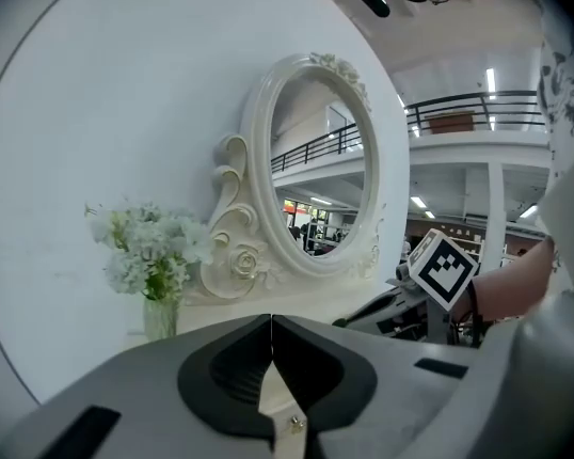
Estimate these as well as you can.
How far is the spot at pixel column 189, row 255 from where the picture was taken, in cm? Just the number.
16.2
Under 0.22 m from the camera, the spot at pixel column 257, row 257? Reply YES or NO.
NO
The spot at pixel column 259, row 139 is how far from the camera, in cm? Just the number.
27.9
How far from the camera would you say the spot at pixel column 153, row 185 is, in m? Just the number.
0.233
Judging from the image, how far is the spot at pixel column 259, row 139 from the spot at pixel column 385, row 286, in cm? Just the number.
66.9
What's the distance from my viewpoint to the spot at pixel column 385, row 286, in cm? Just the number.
58.1
